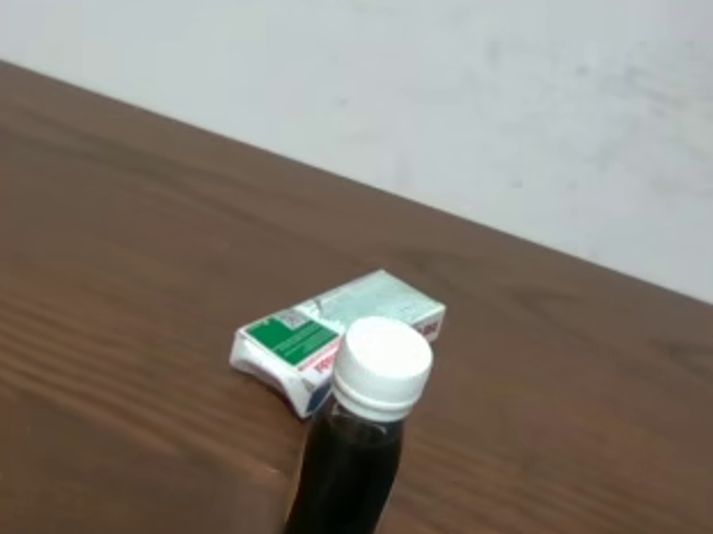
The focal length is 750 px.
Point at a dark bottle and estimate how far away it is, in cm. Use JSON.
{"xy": [384, 360], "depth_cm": 23.0}
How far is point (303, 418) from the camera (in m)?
0.356
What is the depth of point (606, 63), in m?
0.541
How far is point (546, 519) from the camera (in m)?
0.354
